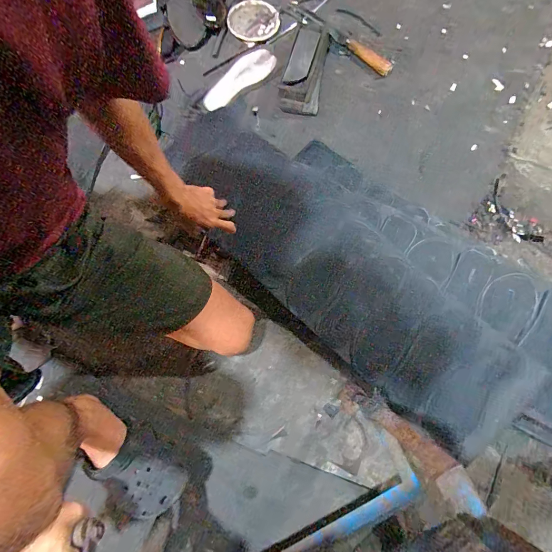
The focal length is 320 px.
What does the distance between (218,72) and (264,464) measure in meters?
0.940

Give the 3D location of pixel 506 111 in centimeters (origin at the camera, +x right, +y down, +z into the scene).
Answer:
(56.7, -40.5, 79.9)

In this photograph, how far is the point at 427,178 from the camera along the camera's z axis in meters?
0.817

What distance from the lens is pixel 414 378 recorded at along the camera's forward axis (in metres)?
0.692

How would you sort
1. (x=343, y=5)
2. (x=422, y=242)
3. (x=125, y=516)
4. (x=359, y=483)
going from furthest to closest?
(x=343, y=5) > (x=422, y=242) > (x=359, y=483) > (x=125, y=516)

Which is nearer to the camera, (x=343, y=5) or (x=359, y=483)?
(x=359, y=483)

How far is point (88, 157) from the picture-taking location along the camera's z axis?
720 mm

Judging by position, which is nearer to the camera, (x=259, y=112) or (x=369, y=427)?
(x=369, y=427)

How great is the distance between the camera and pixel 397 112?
79.6cm

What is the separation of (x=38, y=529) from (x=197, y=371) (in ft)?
1.456

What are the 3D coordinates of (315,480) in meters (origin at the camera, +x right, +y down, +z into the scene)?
(0.078, 0.401, 0.636)

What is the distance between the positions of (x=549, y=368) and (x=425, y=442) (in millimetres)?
296

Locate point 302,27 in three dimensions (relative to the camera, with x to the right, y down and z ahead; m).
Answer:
(0.066, -0.622, 0.811)

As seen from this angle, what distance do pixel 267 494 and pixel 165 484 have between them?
206 millimetres

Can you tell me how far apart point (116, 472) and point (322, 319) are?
0.476m

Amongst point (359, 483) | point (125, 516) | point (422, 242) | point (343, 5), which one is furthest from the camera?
point (343, 5)

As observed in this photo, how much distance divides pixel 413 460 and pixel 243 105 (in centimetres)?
89.7

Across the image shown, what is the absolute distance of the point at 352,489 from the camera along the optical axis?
2.054ft

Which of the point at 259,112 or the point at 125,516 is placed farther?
the point at 259,112

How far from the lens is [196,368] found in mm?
697

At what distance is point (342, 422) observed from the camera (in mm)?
672

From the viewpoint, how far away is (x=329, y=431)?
26.27 inches

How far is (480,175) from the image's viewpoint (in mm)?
802
